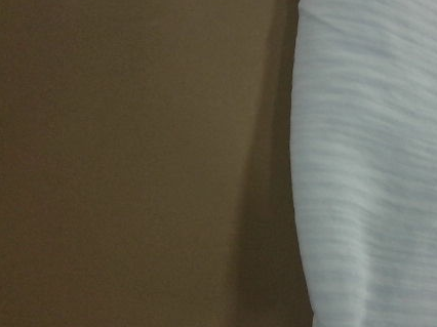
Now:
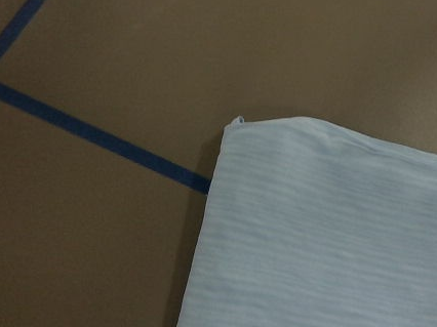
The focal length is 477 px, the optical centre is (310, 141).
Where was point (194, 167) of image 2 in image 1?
out of view
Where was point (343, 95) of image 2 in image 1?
out of view
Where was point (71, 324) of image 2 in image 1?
out of view
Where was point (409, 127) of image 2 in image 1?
out of view
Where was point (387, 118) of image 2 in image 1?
out of view
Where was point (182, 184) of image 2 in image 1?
out of view
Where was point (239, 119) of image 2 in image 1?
out of view
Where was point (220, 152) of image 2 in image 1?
out of view
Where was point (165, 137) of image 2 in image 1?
out of view
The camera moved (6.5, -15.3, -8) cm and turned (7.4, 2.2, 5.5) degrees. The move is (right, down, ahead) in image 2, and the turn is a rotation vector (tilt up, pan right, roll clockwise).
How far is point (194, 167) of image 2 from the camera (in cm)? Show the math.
Same point in image 1: out of view, so can't triangulate
Depth by eye ≈ 31.3 cm
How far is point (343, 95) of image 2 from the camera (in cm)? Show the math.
Same point in image 1: out of view, so can't triangulate
Depth by eye ≈ 35.8 cm
